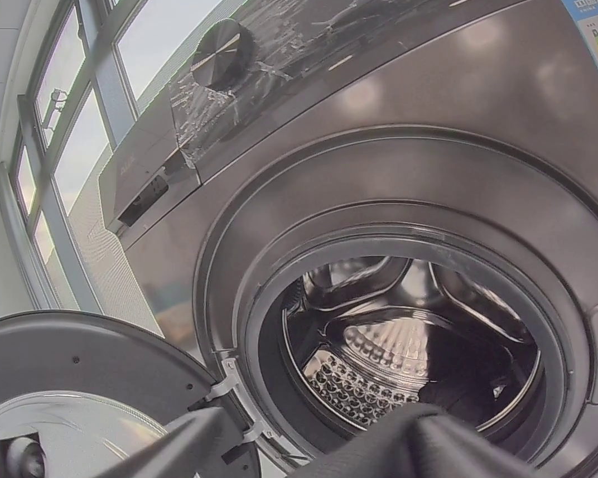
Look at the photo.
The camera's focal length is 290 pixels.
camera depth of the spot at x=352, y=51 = 17.2 centimetres
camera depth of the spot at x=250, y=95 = 21.3 centimetres
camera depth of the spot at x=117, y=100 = 125.7 centimetres
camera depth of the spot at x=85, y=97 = 155.0 centimetres
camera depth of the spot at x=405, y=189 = 19.4 centimetres
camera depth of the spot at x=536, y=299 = 16.1 centimetres
